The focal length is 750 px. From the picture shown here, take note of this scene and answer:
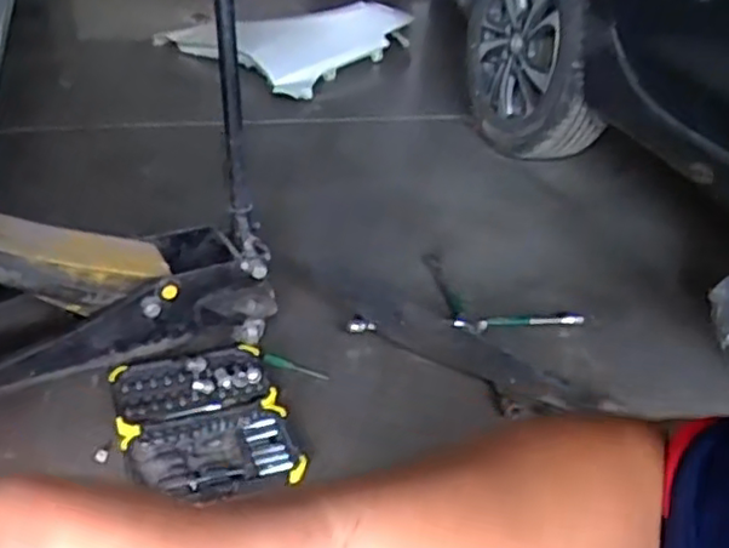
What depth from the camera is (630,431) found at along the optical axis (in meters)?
0.356

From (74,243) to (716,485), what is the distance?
1166 mm

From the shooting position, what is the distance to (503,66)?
7.551 feet

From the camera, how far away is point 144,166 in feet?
6.182

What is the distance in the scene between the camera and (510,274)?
1754 mm

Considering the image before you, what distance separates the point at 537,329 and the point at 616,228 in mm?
395

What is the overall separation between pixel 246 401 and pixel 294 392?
0.316ft

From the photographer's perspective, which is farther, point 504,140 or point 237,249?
point 504,140

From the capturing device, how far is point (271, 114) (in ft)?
8.287

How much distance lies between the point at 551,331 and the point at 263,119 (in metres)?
1.341

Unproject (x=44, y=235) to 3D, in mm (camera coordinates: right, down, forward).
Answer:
(-545, -65, 1272)

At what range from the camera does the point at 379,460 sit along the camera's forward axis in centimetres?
124.5

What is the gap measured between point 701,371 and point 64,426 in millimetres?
1183

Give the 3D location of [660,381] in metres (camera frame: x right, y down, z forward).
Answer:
(0.569, 0.206, 1.437)

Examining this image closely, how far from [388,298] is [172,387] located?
1.465 feet

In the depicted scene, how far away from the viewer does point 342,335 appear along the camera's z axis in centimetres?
146.5

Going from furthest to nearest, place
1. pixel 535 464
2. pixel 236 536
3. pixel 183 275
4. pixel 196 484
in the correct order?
1. pixel 183 275
2. pixel 196 484
3. pixel 535 464
4. pixel 236 536

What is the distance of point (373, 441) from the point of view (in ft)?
4.191

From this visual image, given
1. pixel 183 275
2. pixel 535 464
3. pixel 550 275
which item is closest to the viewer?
pixel 535 464

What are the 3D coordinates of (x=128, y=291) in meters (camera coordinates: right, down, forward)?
(-0.409, 0.030, 1.299)

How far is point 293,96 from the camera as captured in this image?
2547mm

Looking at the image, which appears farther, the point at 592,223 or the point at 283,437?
the point at 592,223

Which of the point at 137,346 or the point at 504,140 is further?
the point at 504,140
